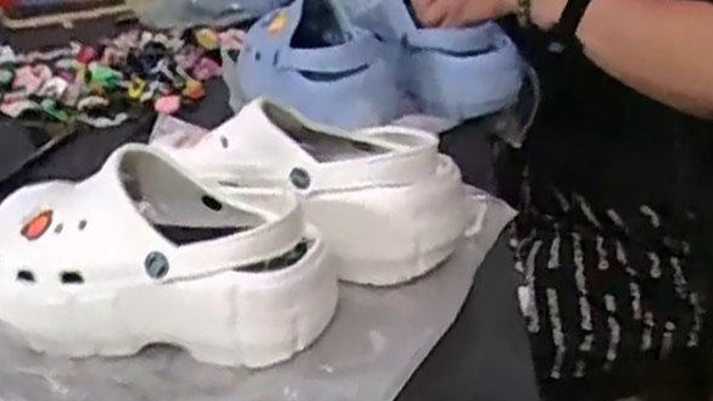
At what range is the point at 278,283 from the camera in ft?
1.699

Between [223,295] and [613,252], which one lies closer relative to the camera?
[223,295]

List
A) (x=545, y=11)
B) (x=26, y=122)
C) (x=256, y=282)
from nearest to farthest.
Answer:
(x=256, y=282) < (x=545, y=11) < (x=26, y=122)

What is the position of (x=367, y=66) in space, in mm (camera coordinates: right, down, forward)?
(10, -126, 824)

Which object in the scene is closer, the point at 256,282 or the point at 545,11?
the point at 256,282

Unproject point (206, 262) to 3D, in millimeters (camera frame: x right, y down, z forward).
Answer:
(-88, 37, 522)

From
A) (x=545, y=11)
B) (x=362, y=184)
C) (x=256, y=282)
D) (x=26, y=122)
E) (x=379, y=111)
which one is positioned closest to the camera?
(x=256, y=282)

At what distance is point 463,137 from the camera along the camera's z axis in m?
0.912

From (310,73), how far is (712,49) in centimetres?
35.7

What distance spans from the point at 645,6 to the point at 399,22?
0.260 metres

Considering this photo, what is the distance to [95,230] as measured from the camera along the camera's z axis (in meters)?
0.547

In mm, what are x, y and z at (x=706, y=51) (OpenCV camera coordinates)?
(300, -127, 743)

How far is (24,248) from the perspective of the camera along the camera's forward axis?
57.0 cm

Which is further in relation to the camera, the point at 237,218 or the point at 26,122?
the point at 26,122

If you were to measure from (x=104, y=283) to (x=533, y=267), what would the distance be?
0.561 metres

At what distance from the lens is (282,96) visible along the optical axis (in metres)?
0.871

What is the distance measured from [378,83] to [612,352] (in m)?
0.413

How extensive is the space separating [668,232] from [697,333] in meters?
0.126

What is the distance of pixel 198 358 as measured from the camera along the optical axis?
54.8 centimetres

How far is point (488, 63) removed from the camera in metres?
0.864

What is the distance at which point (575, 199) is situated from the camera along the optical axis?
3.333ft

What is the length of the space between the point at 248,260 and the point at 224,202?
0.077 meters

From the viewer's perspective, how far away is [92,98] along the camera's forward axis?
3.333 feet
